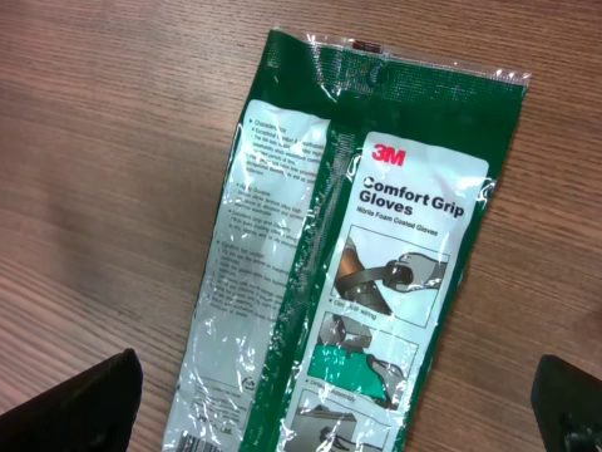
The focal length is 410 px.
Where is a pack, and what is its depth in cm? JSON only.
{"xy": [375, 124], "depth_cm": 20.8}
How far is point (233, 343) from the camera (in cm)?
23.5
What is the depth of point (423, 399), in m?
0.215
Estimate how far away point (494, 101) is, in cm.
19.6
